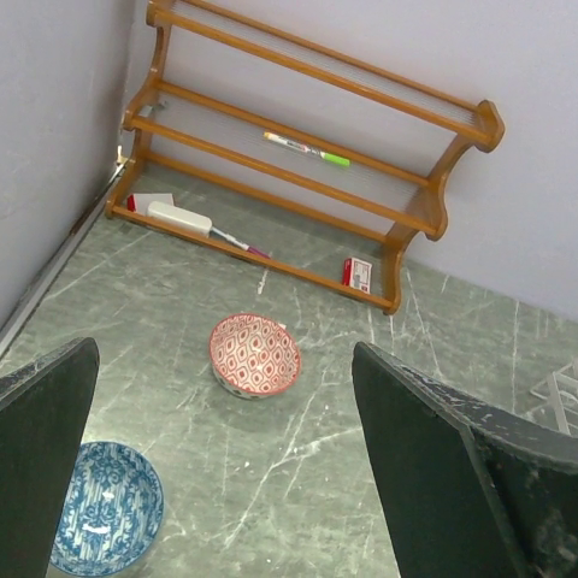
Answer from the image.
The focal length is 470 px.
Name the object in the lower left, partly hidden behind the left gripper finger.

A blue and white patterned bowl

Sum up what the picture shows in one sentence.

A gripper's view of two patterned bowls on a green marbled surface, in front of a wooden rack holding a few small items.

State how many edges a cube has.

12 edges

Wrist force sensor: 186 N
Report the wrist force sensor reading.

186 N

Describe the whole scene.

A wooden rack stands against a pale wall on a green, marble-patterned surface, with a marker and a few small items on it. A red and white patterned bowl sits in the middle, and a blue and white one is at the lower left. Two dark gripper fingers reach in from the sides.

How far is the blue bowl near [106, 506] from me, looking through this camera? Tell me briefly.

I'd say 469 millimeters.

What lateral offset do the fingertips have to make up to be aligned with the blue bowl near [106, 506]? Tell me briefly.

My estimate is 123 millimeters left.

